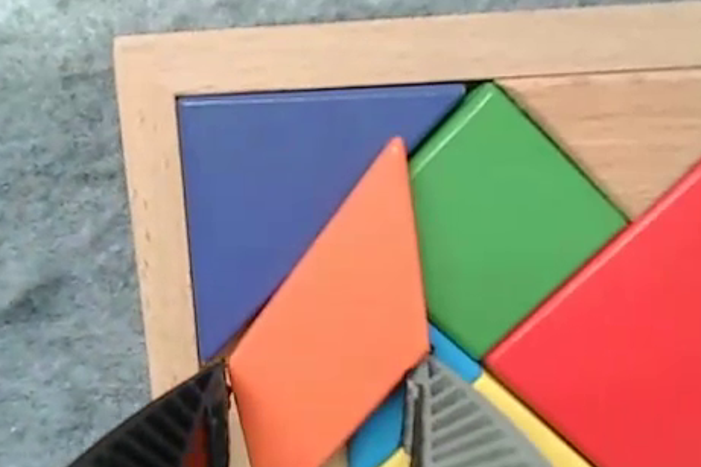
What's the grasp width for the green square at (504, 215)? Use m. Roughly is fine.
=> 0.03 m
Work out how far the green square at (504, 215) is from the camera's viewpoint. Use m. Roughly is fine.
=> 0.11 m
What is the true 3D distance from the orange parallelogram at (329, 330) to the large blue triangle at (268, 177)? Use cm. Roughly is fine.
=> 3 cm
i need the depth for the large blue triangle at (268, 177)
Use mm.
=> 115 mm
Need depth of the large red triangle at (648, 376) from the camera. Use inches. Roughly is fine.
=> 5 in
